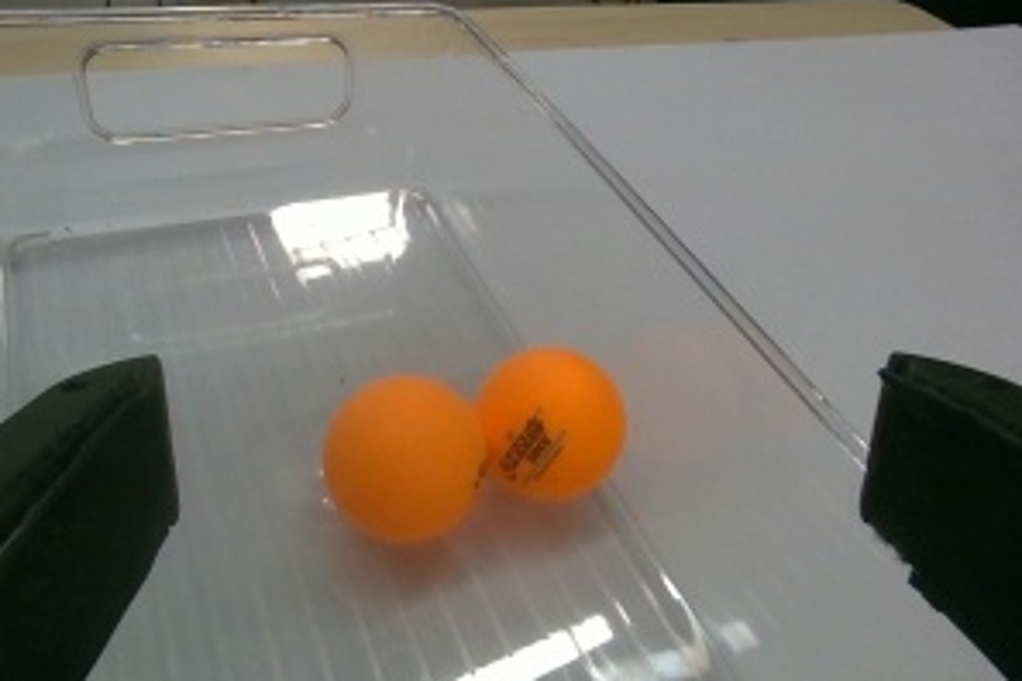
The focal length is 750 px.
Prompt: how wide one of the balls is?
Response: 38mm.

